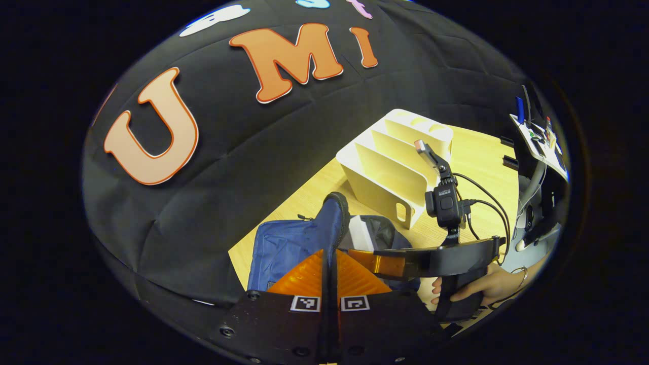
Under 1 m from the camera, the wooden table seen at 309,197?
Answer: yes
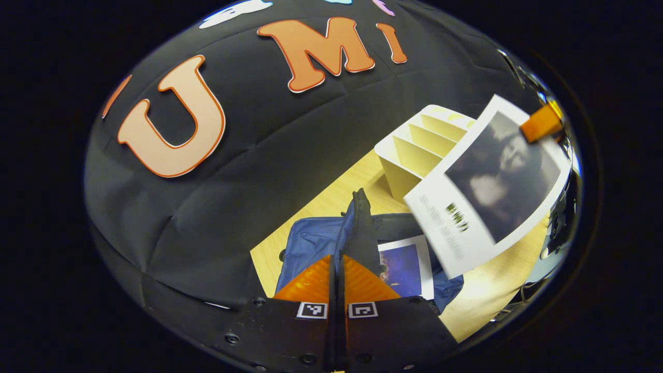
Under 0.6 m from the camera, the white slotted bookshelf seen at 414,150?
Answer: yes
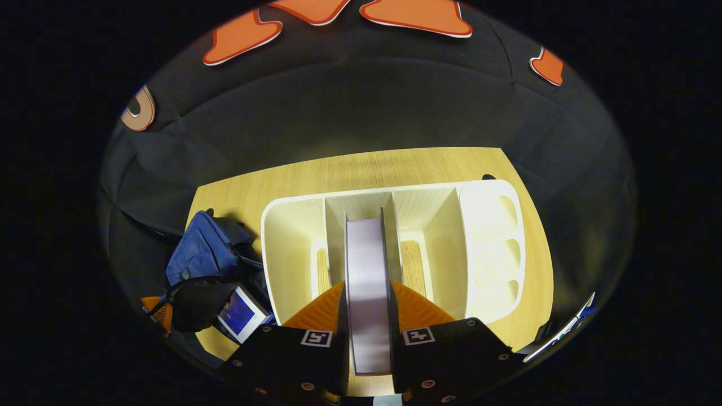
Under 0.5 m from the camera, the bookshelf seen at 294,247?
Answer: yes
